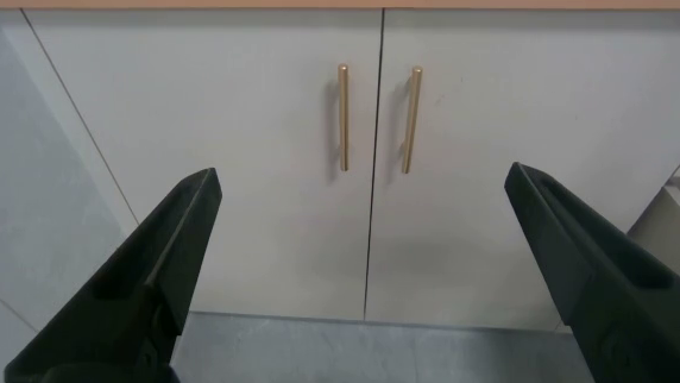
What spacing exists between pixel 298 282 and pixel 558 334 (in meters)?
0.69

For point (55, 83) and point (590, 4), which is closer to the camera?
point (590, 4)

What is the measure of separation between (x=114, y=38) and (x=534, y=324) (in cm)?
91.0

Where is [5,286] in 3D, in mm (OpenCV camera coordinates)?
(-423, 120, 480)

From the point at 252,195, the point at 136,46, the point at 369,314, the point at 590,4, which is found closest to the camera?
the point at 590,4

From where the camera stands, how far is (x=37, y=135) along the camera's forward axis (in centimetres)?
51.2

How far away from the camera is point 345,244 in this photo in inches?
27.06

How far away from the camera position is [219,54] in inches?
17.69

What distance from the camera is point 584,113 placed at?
47.5 cm

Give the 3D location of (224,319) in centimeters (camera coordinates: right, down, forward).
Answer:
(-31.0, 34.1, 103.0)

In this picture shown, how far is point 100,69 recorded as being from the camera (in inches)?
18.78

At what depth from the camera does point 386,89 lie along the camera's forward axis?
468 millimetres

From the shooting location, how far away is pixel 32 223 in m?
0.51

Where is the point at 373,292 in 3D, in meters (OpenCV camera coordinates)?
(0.069, 0.205, 0.796)

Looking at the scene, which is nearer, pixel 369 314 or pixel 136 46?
pixel 136 46

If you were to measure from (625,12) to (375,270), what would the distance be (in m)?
0.53

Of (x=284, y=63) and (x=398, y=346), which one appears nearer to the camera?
(x=284, y=63)

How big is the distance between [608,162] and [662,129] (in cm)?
6.9

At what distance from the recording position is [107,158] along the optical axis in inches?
22.89

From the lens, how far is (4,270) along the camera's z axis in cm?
47.7

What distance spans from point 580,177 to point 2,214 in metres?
0.76

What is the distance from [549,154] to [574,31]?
167mm

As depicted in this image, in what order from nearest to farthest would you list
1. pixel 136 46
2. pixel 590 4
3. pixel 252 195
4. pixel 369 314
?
pixel 590 4
pixel 136 46
pixel 252 195
pixel 369 314
